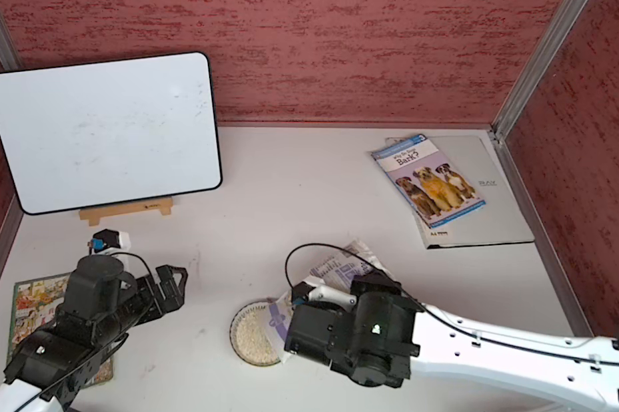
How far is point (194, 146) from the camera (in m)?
0.98
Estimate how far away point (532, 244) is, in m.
1.02
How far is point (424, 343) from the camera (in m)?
0.48
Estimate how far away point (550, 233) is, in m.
1.09
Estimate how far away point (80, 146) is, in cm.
94.9
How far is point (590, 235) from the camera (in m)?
0.95
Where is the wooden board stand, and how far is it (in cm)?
(93, 215), 99.8 cm
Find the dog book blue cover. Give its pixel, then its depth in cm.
(441, 194), 107.0 cm
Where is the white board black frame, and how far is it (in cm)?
(78, 135), 94.6 cm
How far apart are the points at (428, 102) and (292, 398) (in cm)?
78.1
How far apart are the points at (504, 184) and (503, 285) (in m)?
0.27
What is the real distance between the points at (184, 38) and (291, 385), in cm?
73.8
